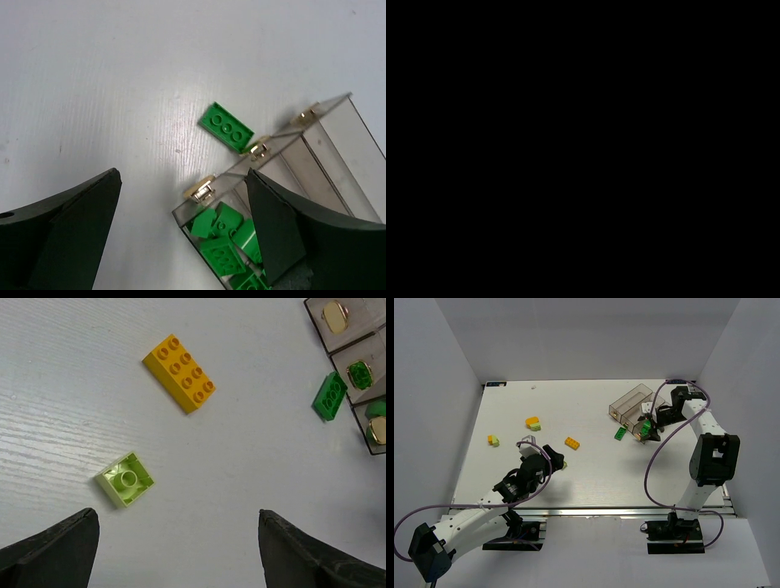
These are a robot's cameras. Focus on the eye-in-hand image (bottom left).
Quick one: fingertip distance to the orange brick at <181, 372> (mm)? 179mm
For the pale lime brick at <125, 479>, what's the left/right correction for the gripper (mm)? 45mm left
From the tips of the fingers, how far forward along the approach axis is the pale lime brick at <125, 479> (mm)? 81mm
